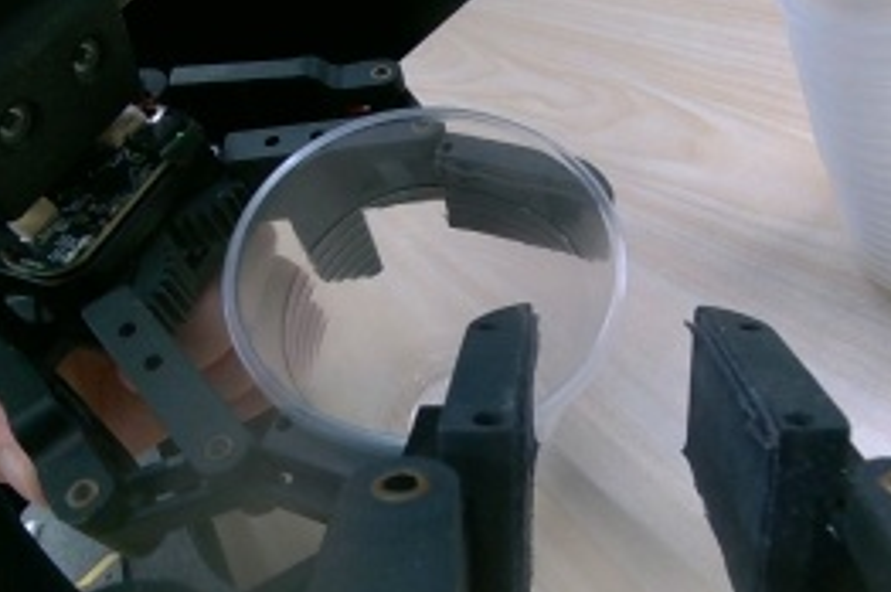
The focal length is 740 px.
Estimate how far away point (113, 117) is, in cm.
15.8
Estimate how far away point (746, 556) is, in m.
0.08
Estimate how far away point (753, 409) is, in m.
0.08
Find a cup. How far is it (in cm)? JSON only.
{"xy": [379, 199], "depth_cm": 16.2}
